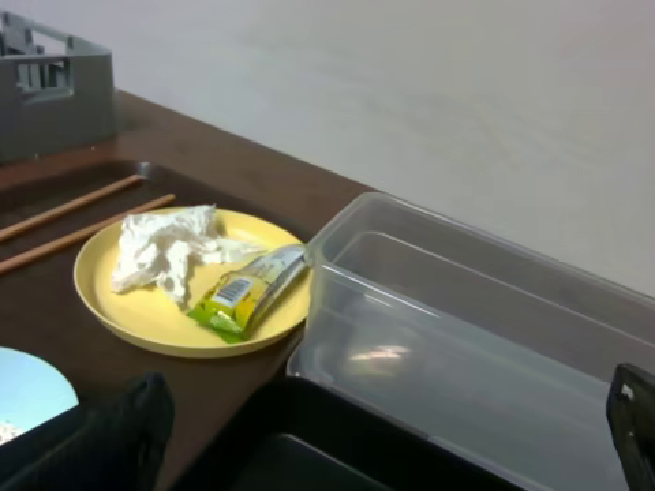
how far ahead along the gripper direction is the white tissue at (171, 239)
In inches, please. Approximately 10.2 inches.
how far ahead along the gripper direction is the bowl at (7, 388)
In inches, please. Approximately 3.8 inches.
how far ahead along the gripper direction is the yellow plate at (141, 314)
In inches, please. Approximately 7.6 inches.
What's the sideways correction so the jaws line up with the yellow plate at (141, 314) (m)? Something like 0.173 meters left.
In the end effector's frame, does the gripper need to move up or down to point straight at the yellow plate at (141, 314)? Move down.
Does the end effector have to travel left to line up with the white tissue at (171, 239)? Yep
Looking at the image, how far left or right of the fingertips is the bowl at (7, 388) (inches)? About 7.4 inches left, I think.
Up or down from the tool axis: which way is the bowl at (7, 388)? The gripper should go down.
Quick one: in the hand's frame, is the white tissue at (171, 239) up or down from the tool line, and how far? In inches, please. Move the gripper 3.0 inches down.
